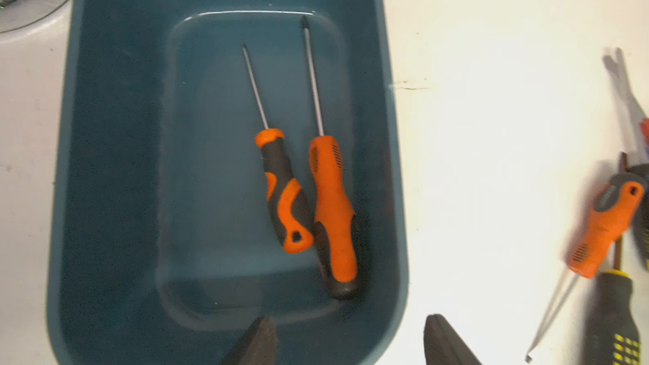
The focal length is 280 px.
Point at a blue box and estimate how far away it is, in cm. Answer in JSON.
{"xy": [110, 157], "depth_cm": 15.7}
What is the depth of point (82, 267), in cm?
13.9
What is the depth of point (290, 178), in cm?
18.2
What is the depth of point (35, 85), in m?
0.20
